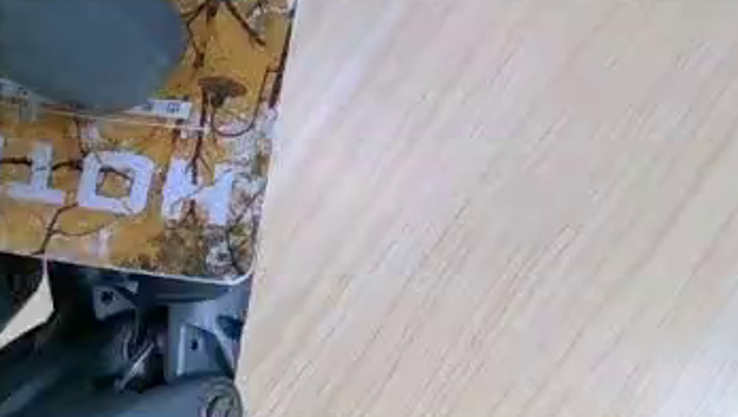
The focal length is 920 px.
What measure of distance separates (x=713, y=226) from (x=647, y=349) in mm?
44

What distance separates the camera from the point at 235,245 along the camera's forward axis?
0.11m

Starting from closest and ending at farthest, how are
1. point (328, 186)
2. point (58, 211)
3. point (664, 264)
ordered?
point (58, 211) < point (328, 186) < point (664, 264)

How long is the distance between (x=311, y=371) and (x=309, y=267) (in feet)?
0.09

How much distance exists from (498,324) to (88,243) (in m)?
0.17

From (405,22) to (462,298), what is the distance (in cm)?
7.6

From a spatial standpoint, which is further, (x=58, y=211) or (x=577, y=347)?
(x=577, y=347)

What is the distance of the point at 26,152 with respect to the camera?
11.4 centimetres

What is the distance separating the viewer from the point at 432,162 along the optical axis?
252 mm

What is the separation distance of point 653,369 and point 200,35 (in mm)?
225

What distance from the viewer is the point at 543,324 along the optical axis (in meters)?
0.28

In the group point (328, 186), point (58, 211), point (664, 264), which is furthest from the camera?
point (664, 264)

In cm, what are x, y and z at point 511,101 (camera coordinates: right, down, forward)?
(3.7, -2.9, 26.3)

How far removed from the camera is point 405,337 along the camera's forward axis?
25.3 centimetres

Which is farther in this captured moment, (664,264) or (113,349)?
(664,264)

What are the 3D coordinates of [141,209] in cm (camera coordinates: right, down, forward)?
(-2.9, 0.0, 11.3)

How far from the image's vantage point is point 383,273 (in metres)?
0.25

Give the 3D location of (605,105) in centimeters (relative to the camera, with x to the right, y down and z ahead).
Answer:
(6.4, -2.9, 28.1)

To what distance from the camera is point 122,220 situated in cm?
11.3

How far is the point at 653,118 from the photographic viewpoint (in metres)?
0.29

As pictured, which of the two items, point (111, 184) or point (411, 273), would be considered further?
point (411, 273)

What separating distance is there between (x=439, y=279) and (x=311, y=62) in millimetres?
70

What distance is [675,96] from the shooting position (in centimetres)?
29.5
